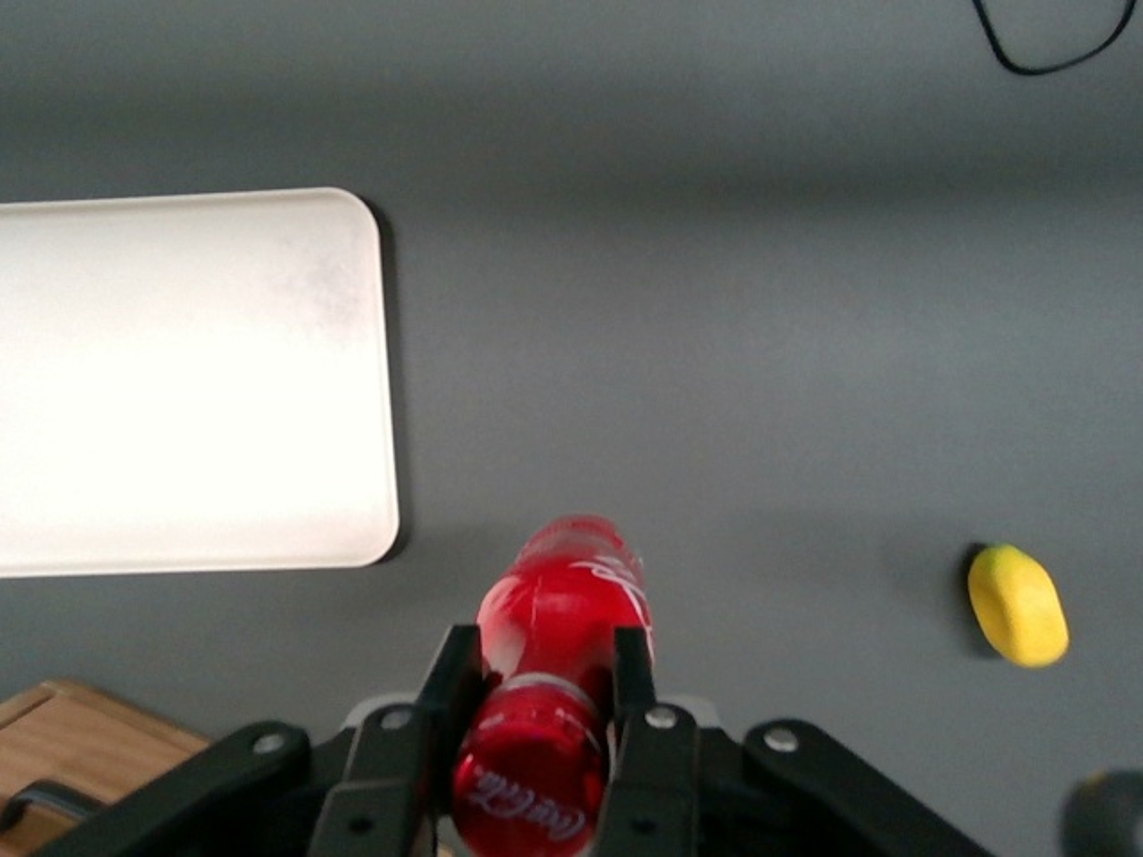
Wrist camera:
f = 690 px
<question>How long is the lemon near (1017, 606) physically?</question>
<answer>~8.4 centimetres</answer>
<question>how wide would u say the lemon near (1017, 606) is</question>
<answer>~5.8 centimetres</answer>
